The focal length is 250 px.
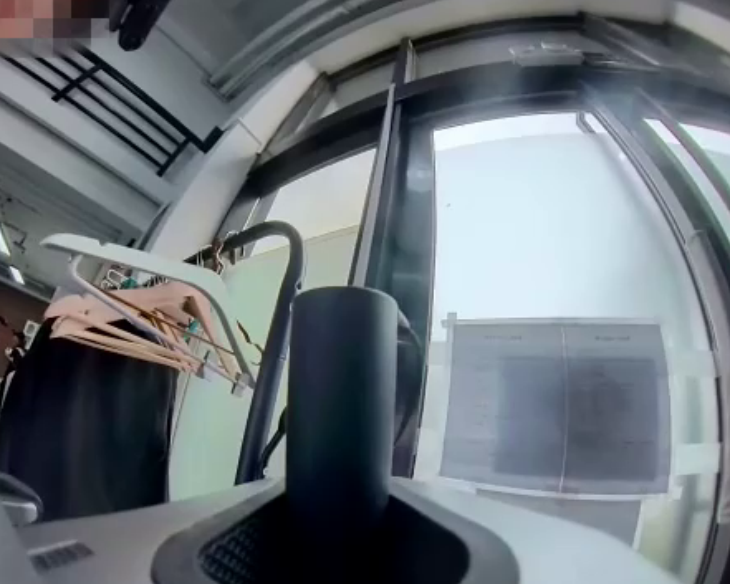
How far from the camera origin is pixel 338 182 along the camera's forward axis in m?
1.16

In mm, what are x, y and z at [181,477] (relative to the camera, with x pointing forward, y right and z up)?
(607, -674, -648)

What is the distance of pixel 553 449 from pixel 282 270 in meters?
0.94

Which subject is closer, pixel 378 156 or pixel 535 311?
pixel 535 311

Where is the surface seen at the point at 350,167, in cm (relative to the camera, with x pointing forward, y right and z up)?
(118.5, -6.4, 59.8)

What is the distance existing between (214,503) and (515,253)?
629 mm

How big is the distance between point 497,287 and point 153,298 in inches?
24.67

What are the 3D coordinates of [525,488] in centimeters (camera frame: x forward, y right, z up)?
(29.0, 27.2, -29.9)

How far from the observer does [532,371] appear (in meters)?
0.39

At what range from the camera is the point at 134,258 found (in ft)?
0.72

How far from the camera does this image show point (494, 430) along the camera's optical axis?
14.34 inches

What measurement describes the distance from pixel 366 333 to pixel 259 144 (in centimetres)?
190.8

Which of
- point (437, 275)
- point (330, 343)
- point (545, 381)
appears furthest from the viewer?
point (437, 275)

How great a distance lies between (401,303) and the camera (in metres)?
0.56

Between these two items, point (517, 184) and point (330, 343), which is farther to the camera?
point (517, 184)

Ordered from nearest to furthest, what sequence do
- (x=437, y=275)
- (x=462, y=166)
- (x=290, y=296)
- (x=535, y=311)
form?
(x=290, y=296)
(x=535, y=311)
(x=437, y=275)
(x=462, y=166)

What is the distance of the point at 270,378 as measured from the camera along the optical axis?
0.734ft

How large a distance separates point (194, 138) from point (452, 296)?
3.18m

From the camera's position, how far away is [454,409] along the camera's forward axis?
1.354 feet

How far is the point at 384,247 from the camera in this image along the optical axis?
61.1cm

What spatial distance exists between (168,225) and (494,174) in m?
1.31

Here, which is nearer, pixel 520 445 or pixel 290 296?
pixel 290 296

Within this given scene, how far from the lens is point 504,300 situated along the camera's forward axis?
0.49 metres
